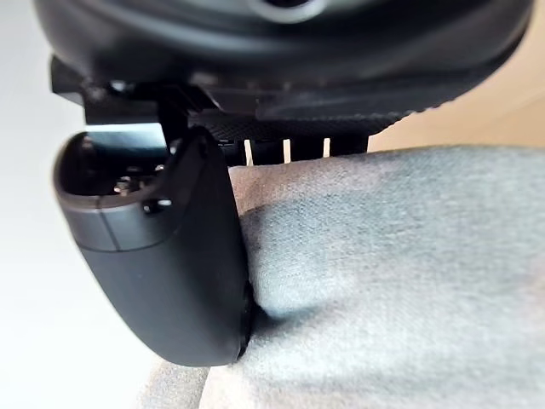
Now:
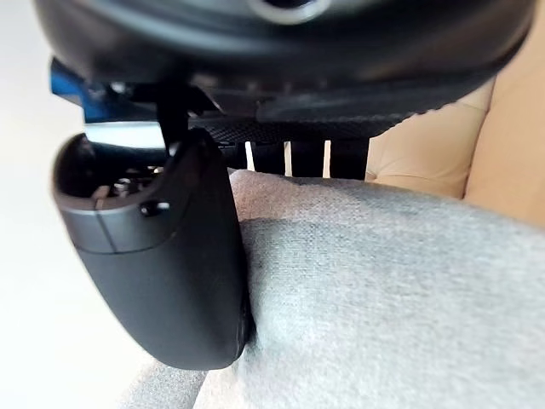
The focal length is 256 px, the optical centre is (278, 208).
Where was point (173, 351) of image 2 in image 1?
on the gripper
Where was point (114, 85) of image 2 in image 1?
on the gripper
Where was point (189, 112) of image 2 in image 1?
on the gripper
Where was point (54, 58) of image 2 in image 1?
on the gripper
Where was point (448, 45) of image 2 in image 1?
on the gripper
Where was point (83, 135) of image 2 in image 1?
on the gripper
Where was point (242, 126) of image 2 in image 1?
on the gripper
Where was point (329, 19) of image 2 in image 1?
on the gripper
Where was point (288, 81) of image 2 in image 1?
on the gripper
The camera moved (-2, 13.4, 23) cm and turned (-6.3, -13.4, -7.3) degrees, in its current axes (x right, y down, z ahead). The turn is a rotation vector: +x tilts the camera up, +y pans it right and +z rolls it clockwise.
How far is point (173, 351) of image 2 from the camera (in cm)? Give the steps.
In image 1: it moves with the camera, so can't triangulate
Depth by eye ≈ 7.1 cm
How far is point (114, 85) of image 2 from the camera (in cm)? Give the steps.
In image 1: it moves with the camera, so can't triangulate
Depth by eye ≈ 4.6 cm
